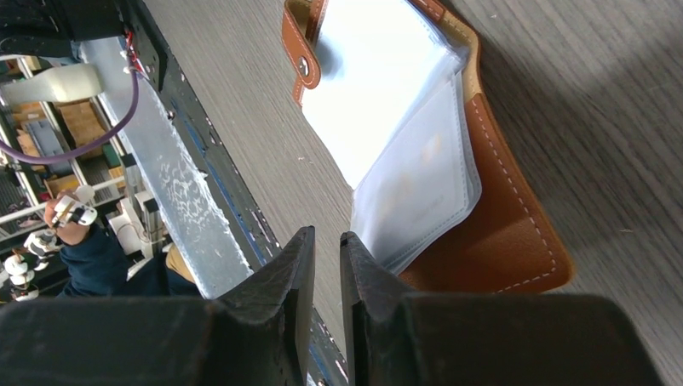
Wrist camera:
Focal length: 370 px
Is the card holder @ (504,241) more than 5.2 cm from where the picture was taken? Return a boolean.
True
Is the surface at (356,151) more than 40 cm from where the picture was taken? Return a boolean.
False
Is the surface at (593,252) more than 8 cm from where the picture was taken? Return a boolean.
True
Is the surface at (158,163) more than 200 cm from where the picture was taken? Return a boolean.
False
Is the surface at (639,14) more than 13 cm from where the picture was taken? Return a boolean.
False
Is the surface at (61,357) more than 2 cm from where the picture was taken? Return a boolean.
True
